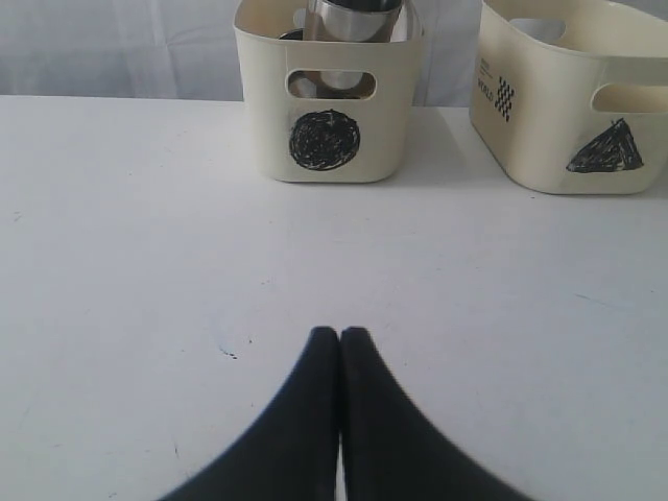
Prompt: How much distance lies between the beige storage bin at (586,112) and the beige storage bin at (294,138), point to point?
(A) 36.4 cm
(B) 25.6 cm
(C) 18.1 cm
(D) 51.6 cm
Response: (B) 25.6 cm

